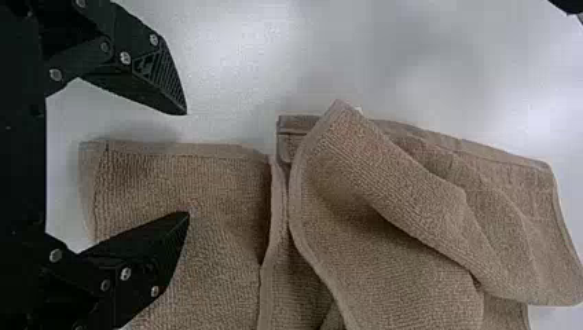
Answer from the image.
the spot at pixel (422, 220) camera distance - 0.197 meters
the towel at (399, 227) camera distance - 0.203 meters
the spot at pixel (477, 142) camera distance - 0.308 meters
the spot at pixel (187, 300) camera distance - 0.169 meters
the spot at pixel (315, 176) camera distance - 0.202 meters
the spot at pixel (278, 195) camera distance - 0.200 meters
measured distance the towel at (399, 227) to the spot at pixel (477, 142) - 0.171 meters
